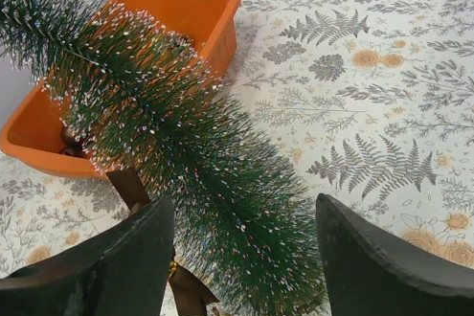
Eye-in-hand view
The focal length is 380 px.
Q1. how far sideways is the tree located at <129, 77> from the tool tip
A1. 63 mm to the left

Q2. From the wrist camera view, is the brown bow located at <192, 296> on the gripper's left side?
A2. yep

Q3. Give the along-axis distance from the fingertip plane to the tree located at <129, 77>.
A3. about 86 mm

